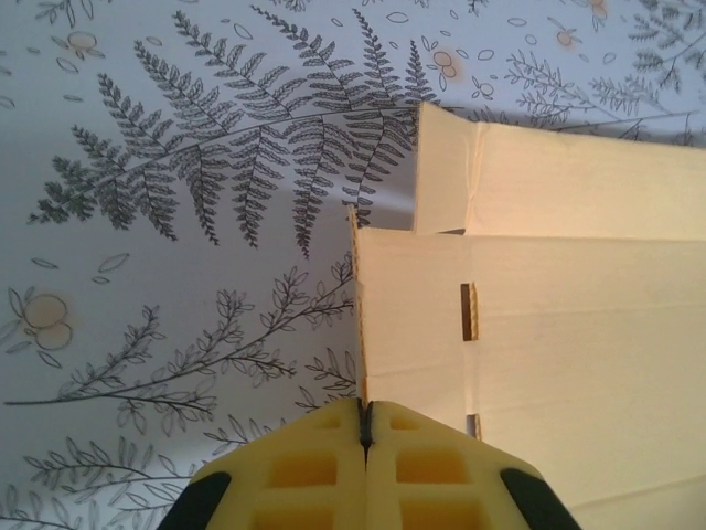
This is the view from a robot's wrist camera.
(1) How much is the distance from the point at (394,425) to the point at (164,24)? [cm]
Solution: About 15.8 cm
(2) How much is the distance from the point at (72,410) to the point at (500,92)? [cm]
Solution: About 20.5 cm
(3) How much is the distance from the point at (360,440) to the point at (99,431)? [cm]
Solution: About 8.8 cm
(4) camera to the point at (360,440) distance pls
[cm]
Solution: About 7.3 cm
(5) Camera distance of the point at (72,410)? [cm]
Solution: About 11.8 cm
